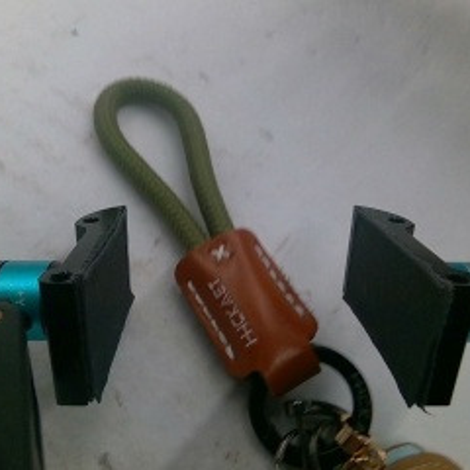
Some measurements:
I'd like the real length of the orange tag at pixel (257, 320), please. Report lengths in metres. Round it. Roughly 0.04 metres
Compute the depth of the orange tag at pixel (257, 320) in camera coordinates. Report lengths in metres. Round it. Roughly 0.10 metres
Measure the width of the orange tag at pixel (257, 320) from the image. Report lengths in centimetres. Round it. Roughly 2 centimetres
